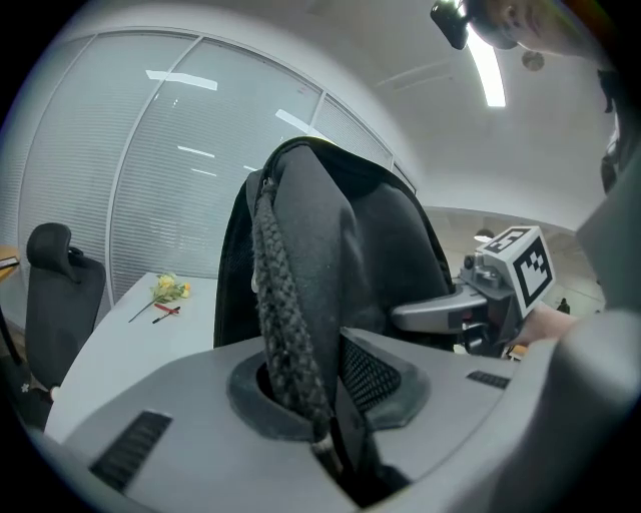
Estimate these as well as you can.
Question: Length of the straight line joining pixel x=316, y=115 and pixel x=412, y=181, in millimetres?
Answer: 1757

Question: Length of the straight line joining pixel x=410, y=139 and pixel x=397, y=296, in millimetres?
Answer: 2647

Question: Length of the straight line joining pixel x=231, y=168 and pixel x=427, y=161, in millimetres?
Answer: 3032

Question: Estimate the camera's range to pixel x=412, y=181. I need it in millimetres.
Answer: 1976

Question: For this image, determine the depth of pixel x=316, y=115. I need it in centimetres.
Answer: 93.8

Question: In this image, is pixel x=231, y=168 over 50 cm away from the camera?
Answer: yes

